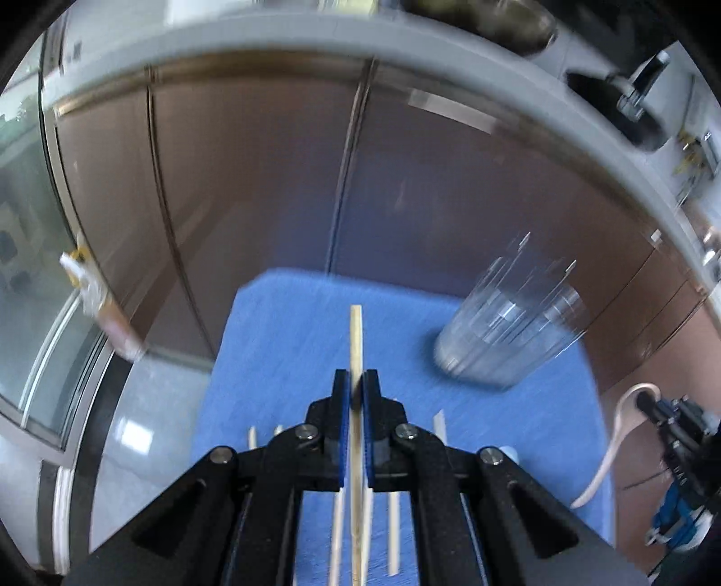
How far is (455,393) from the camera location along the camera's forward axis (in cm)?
31.6

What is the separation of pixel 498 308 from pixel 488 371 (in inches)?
3.69

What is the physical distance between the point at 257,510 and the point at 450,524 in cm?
4.0

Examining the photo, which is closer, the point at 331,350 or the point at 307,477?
the point at 307,477

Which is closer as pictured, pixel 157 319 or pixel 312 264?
pixel 312 264

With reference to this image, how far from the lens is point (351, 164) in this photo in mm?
279

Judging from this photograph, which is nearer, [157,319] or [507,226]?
[507,226]

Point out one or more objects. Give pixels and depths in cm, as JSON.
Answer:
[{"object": "single chopstick", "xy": [356, 334], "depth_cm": 13.3}]

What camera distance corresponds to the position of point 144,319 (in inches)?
21.78

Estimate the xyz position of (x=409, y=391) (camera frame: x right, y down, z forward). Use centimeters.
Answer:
(6.1, 10.3, 30.8)

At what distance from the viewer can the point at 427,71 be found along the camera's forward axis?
18.8 cm

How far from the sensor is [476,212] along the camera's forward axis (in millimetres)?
310

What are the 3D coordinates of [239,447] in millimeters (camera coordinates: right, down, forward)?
(-117, 144, 231)

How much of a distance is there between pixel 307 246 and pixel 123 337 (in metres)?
0.687

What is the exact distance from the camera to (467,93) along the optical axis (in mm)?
201

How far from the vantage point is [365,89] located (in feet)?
0.696

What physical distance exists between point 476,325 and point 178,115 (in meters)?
0.420

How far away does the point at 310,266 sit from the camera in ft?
1.309
